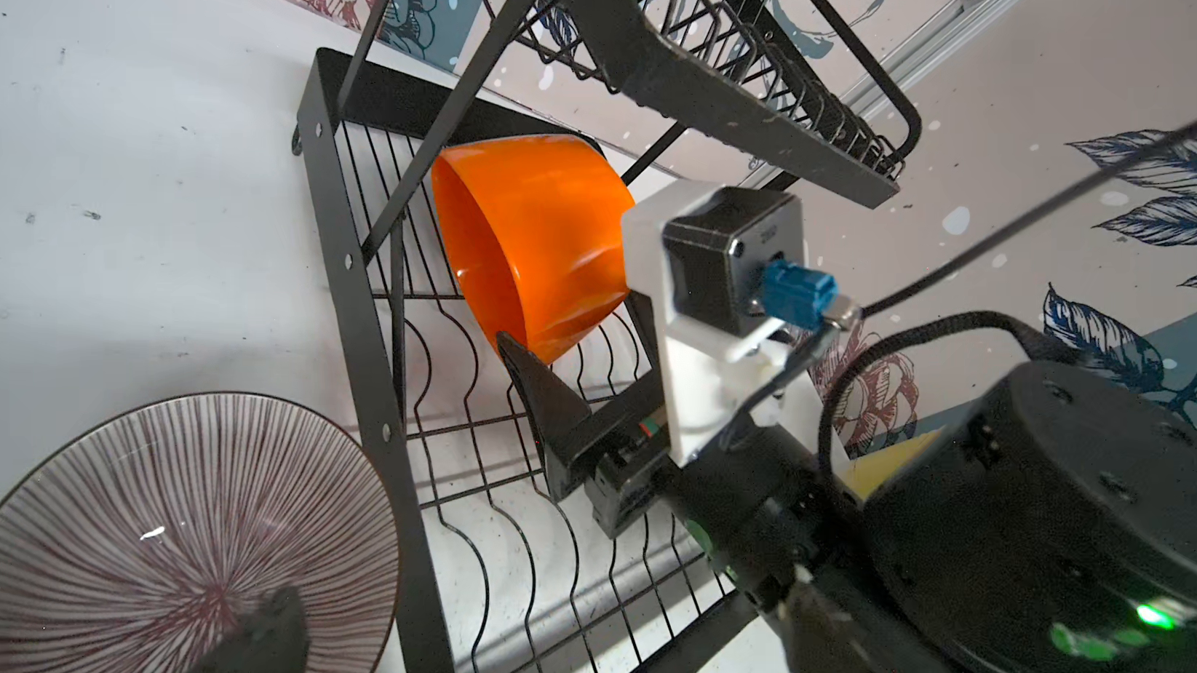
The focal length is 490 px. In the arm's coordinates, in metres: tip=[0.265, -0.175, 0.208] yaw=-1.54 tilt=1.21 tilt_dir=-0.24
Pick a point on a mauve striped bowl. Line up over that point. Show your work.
Mauve striped bowl: pixel (217, 498)
Going straight down, the gripper lands at: (363, 663)
Error right in the image ≈ -0.053 m
Error up in the image ≈ 0.052 m
Image right, in the arm's axes = (cos(yaw), sin(yaw)) = (cos(-1.54), sin(-1.54)) = (0.031, -1.000)
Image up, in the arm's axes = (-sin(yaw), cos(yaw)) = (1.000, 0.031)
Move = error right × image right + error up × image up = -0.053 × (0.031, -1.000) + 0.052 × (1.000, 0.031) = (0.050, 0.055) m
Goal = tip + move = (0.265, -0.175) + (0.050, 0.055) = (0.315, -0.120) m
Length of the move = √(0.050² + 0.055²) = 0.074 m
Lined up before moving (within 0.02 m)? 0.074 ≥ 0.02, so no
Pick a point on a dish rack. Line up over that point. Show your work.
Dish rack: pixel (581, 626)
Going straight down, the gripper lands at: (363, 663)
Error right in the image ≈ 0.158 m
Error up in the image ≈ 0.032 m
Image right, in the arm's axes = (cos(yaw), sin(yaw)) = (cos(-1.54), sin(-1.54)) = (0.031, -1.000)
Image up, in the arm's axes = (-sin(yaw), cos(yaw)) = (1.000, 0.031)
Move = error right × image right + error up × image up = 0.158 × (0.031, -1.000) + 0.032 × (1.000, 0.031) = (0.037, -0.157) m
Goal = tip + move = (0.265, -0.175) + (0.037, -0.157) = (0.302, -0.332) m
Length of the move = √(0.037² + (-0.157)²) = 0.161 m
Lined up before moving (within 0.02 m)? 0.161 ≥ 0.02, so no
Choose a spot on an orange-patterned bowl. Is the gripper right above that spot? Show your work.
Orange-patterned bowl: pixel (533, 198)
Going straight down, the gripper lands at: (363, 663)
Error right in the image ≈ 0.021 m
Error up in the image ≈ 0.163 m
Image right, in the arm's axes = (cos(yaw), sin(yaw)) = (cos(-1.54), sin(-1.54)) = (0.031, -1.000)
Image up, in the arm's axes = (-sin(yaw), cos(yaw)) = (1.000, 0.031)
Move = error right × image right + error up × image up = 0.021 × (0.031, -1.000) + 0.163 × (1.000, 0.031) = (0.164, -0.016) m
Goal = tip + move = (0.265, -0.175) + (0.164, -0.016) = (0.429, -0.191) m
Length of the move = √(0.164² + (-0.016)²) = 0.165 m
Lined up (within 0.02 m)? 0.165 ≥ 0.02, so no
